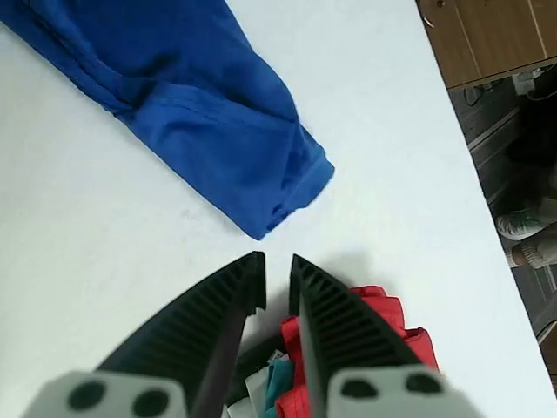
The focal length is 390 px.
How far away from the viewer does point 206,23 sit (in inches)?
11.86

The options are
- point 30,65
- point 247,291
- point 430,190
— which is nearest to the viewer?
point 247,291

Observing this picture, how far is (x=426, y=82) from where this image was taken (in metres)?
0.414

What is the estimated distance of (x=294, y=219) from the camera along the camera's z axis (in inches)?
13.72

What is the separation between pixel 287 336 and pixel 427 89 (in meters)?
0.290

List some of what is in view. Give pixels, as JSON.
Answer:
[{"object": "red shirt", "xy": [417, 347]}]

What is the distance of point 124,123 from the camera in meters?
0.276

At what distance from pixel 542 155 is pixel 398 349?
1.583m

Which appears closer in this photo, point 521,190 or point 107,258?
point 107,258

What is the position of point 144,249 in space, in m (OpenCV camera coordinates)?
(-0.106, 0.030, 0.294)

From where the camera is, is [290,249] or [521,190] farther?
[521,190]

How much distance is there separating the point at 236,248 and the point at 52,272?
13.1 cm

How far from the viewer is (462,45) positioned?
107.1 centimetres

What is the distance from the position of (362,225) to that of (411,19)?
0.715 feet

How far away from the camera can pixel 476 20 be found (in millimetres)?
1002

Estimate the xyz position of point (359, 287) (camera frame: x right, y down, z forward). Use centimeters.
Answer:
(6.2, 6.8, 33.8)

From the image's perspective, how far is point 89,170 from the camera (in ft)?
0.910

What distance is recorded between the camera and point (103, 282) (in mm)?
282
